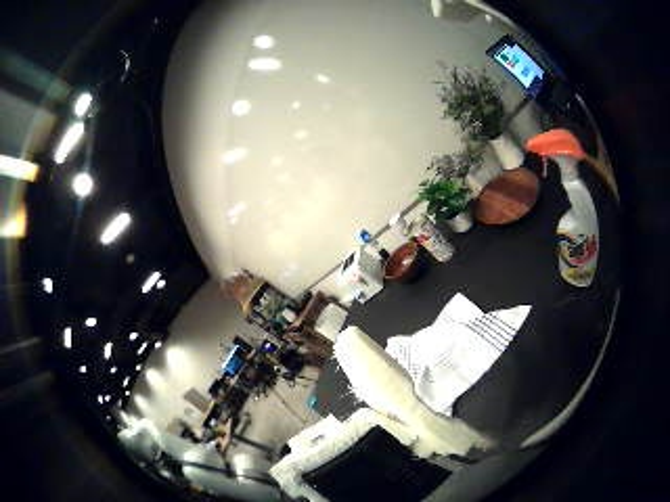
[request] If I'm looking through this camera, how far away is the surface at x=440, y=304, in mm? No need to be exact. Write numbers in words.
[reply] Three hundred ninety-seven millimetres
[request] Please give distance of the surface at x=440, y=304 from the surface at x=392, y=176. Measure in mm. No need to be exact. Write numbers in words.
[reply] Five hundred eighty-one millimetres
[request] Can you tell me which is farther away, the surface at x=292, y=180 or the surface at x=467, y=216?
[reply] The surface at x=292, y=180
